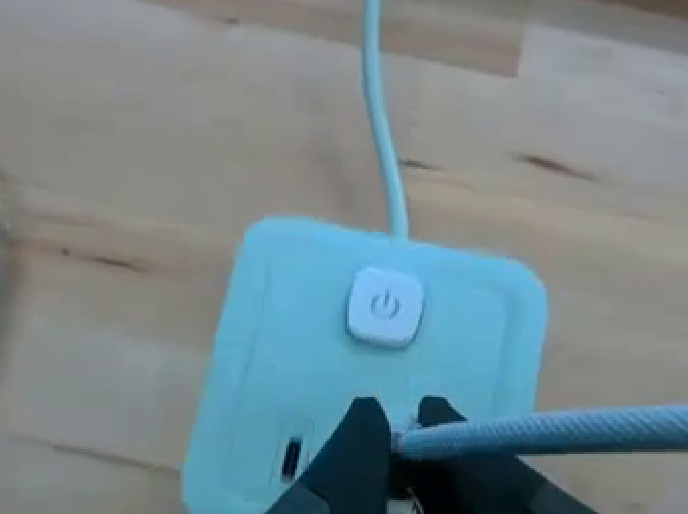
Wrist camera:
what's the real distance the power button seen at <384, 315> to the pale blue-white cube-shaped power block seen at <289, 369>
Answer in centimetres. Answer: 2.2 centimetres.
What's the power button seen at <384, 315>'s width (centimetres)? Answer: 1.4 centimetres.
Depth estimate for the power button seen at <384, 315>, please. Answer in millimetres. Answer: 134 millimetres.
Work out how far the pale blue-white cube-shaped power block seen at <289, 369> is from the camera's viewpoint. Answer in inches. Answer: 5.2 inches.
